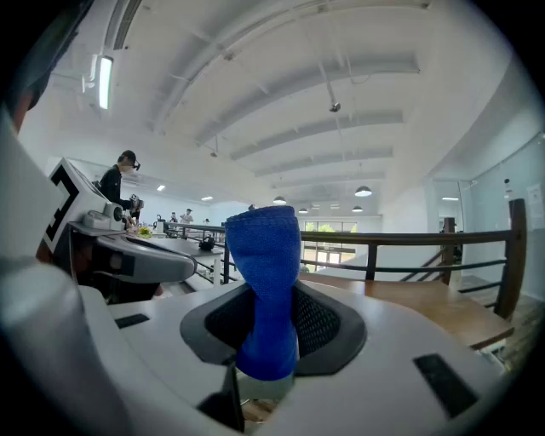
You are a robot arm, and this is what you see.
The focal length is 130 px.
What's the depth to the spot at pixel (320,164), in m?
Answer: It's 4.342 m away.
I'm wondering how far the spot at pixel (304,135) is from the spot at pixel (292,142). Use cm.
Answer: My estimate is 52.3 cm.
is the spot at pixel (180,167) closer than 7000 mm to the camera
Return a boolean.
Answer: True
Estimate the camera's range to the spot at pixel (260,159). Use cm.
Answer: Close to 468.8 cm.
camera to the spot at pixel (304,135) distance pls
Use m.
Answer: Maybe 3.213 m.
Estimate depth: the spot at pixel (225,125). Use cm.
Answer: About 284.3 cm from the camera.
